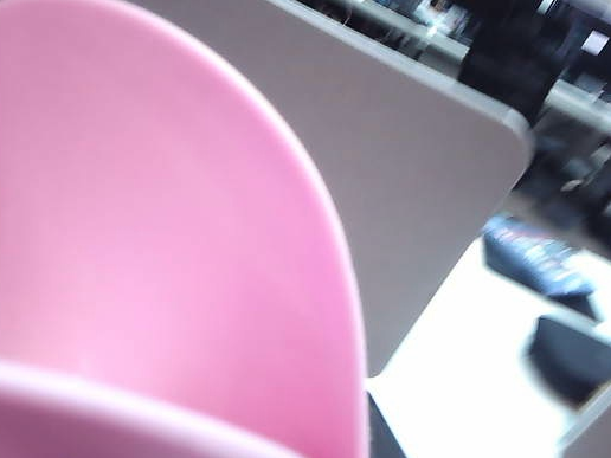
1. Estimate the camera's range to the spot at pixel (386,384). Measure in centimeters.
63.7 cm
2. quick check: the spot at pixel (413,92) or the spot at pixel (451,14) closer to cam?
the spot at pixel (413,92)
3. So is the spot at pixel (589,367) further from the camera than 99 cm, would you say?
no
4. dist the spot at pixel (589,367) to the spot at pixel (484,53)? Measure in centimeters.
209.1 cm
